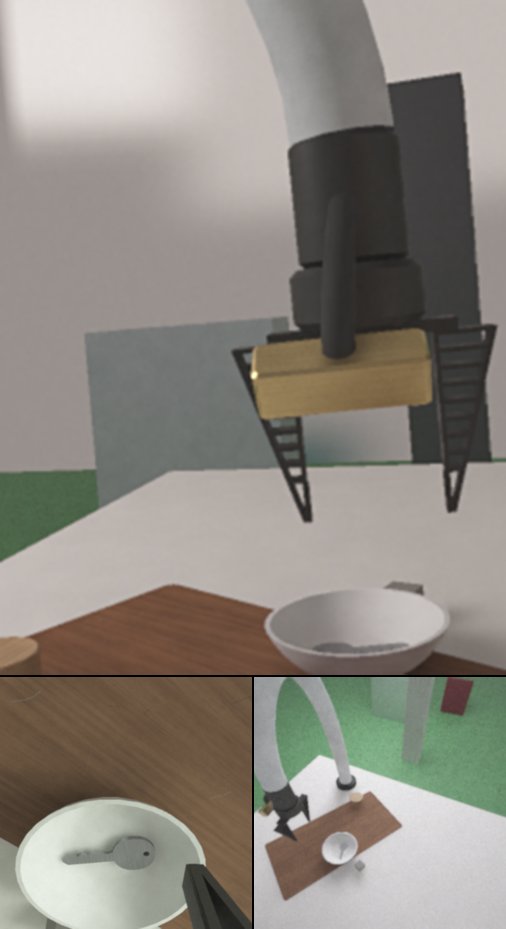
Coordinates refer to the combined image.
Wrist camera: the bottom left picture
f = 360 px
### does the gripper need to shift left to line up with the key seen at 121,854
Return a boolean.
false

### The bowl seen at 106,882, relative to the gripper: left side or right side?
right

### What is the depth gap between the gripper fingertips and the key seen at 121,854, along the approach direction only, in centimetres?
10.9 cm

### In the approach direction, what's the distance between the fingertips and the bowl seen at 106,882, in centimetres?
11.3 cm

